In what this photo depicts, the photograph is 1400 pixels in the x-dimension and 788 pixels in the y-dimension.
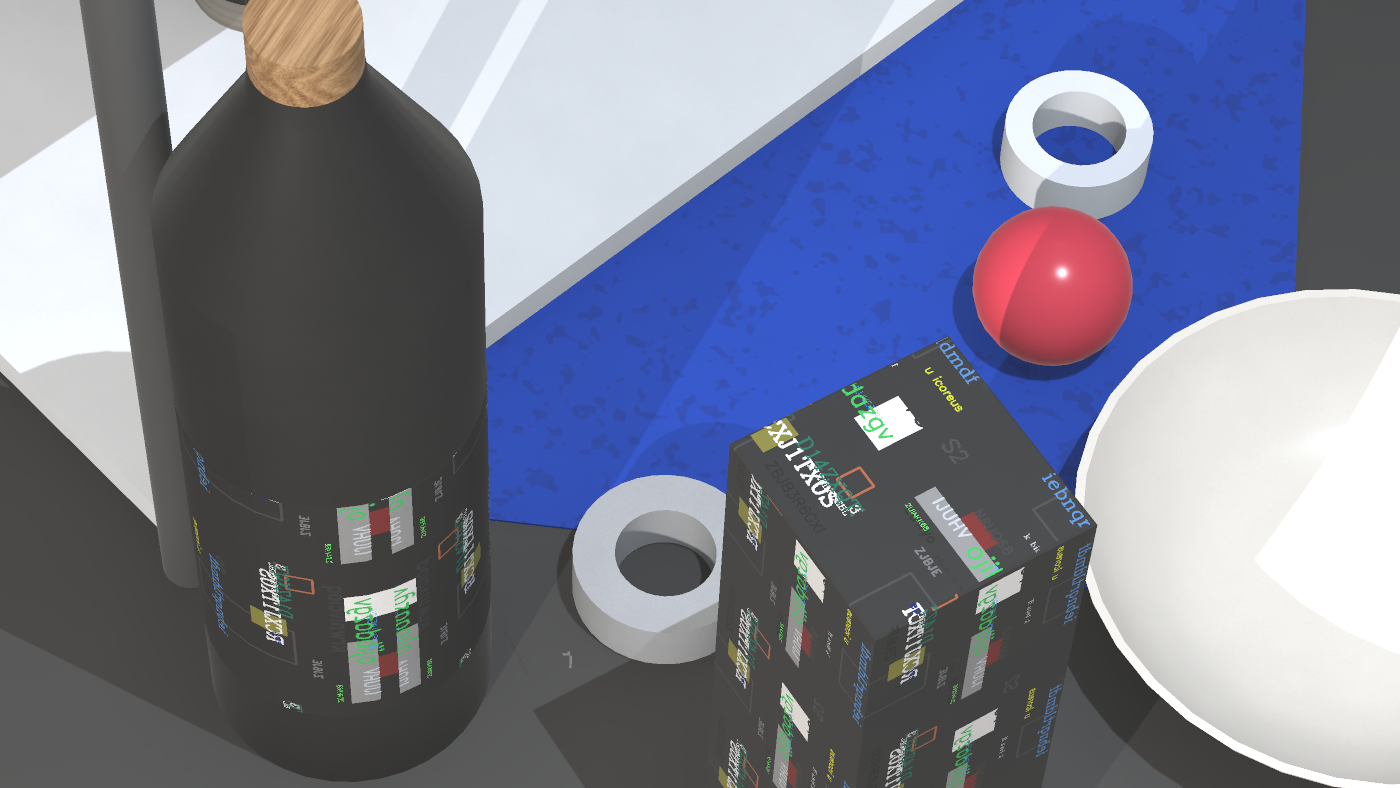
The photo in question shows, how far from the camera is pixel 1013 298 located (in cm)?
128.5

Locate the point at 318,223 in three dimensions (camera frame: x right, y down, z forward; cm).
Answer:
(-9.7, -4.3, 101.7)

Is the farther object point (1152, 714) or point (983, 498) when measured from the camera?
point (1152, 714)

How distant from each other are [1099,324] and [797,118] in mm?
147

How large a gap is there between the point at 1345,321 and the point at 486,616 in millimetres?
300

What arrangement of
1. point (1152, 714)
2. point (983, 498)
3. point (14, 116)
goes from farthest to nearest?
point (14, 116), point (1152, 714), point (983, 498)

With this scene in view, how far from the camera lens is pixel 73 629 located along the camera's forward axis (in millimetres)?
1252

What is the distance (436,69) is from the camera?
1368mm

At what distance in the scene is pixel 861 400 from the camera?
105.7cm

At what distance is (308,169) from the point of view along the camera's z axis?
1.010 meters

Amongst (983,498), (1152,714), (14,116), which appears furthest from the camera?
(14,116)

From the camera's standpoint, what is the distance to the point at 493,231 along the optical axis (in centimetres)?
132.9

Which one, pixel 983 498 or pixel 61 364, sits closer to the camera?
pixel 983 498

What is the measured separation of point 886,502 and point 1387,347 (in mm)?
312

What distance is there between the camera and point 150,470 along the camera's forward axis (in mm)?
1214

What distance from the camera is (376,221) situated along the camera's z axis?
102.3 centimetres

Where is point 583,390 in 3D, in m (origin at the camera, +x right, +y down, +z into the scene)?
(-0.038, -0.001, 1.309)

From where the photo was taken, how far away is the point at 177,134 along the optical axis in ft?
4.422

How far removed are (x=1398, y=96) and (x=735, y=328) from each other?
255mm

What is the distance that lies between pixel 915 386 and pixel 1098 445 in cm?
20.7

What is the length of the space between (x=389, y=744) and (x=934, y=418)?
0.242 metres

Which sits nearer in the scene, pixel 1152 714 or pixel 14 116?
pixel 1152 714

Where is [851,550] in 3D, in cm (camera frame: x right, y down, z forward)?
(3.9, 4.0, 103.1)
